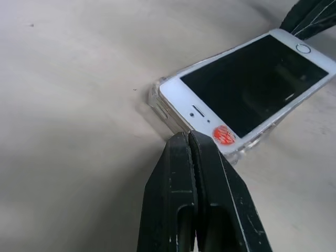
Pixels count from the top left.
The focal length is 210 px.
Prompt: camera to the small red sticker located at (224, 134) distance pls
(Unit: mm) Use a full sentence.
Response: The small red sticker located at (224, 134) lies at roughly 107 mm from the camera.

Prompt: Guess how far point (32, 191) is from the lens. (Unit: mm) Use a full sentence.
Response: The scene depth at point (32, 191) is 82 mm.

Prompt: Guess how far point (225, 154) is from the lens. (Unit: mm) Use a full sentence.
Response: The range from the camera to point (225, 154) is 101 mm.

Prompt: From the viewpoint of this shot, is point (68, 193) under 60 mm away?
Response: No.

Prompt: I want to know how far point (322, 72) is from the camera. (Unit: mm) Use a full sentence.
Response: The distance between the camera and point (322, 72) comes out to 138 mm.

Prompt: Looking at this photo, what's the depth of point (205, 62) in mm? Use a full sentence.
Response: The camera sees point (205, 62) at a depth of 131 mm.

Prompt: What is the true 3D distance from the small red sticker located at (224, 134) to point (225, 154) in mm? Use a full sentence.
Response: Point (225, 154) lies at a distance from the small red sticker located at (224, 134) of about 11 mm.

